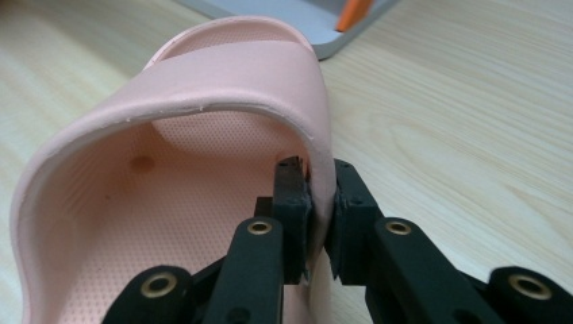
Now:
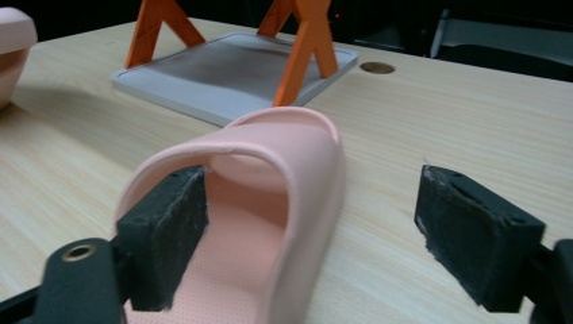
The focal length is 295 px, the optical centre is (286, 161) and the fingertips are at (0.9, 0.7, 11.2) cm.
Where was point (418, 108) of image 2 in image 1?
[519, 42]
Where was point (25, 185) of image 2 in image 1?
[27, 104]
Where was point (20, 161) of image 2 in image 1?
[19, 69]
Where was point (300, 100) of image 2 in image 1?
[370, 17]
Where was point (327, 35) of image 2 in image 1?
out of view
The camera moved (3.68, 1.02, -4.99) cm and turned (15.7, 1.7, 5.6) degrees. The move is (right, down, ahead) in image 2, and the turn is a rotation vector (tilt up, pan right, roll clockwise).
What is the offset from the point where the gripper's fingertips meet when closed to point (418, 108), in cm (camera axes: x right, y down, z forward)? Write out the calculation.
Same point in image 1: (519, 42)
Lens distortion: small
Without the rotation = (519, 42) rotated by (-15.7, -1.7, -5.6) degrees = (481, 111)
Shift in x = 481 - 418 = 63 px
Pixels from centre = 481 - 286 = 195 px
Depth = (focal length * move right - pixels from centre * move ahead) / shift = (295 * 3.68 - 195 * (-4.99)) / 63 = (1085.6 - (-973.05)) / 63 = 2058.65 / 63 = 32.7 cm
Right of the camera ~ 14.8 cm
Down from the camera ~ -5.9 cm
From the fingertips = (right, down, depth) - fingertips = (14.8, -5.9, 32.7) - (0.9, 0.7, 11.2) = (13.9, -6.6, 21.5) cm
Would the fingertips close on that exact spot? no
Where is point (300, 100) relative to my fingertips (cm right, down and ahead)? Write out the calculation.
Same point in image 1: (370, 17)
Lens distortion: small
Without the rotation = (370, 17) rotated by (-15.7, -1.7, -5.6) degrees = (344, 102)
Shift in x = 344 - 300 = 44 px
Pixels from centre = 344 - 286 = 58 px
Depth = (focal length * move right - pixels from centre * move ahead) / shift = (295 * 3.68 - 58 * (-4.99)) / 44 = (1085.6 - (-289.42)) / 44 = 1375.02 / 44 = 31.3 cm
Right of the camera = (x - centre x) * depth / focal length = (300 - 286) * 31.3 / 295 = 1.5 cm
Down from the camera = (y - centre y) * depth / focal length = (100 - 161) * 31.3 / 295 = -6.5 cm
From the fingertips = (right, down, depth) - fingertips = (1.5, -6.5, 31.3) - (0.9, 0.7, 11.2) = (0.6, -7.2, 20.1) cm
Would the fingertips close on that exact spot? no
